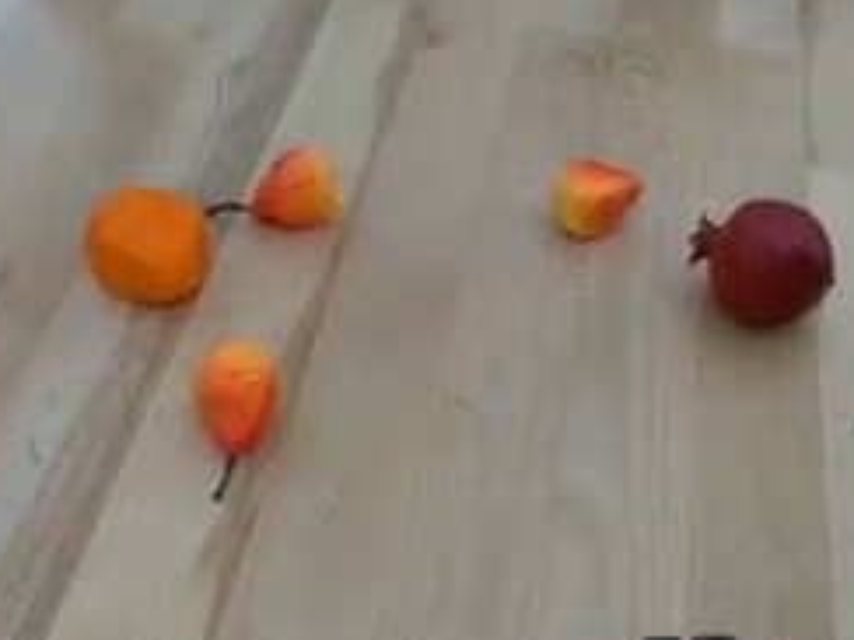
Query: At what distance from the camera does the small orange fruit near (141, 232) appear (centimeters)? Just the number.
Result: 40.1
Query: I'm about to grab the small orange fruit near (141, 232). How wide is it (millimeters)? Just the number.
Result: 42
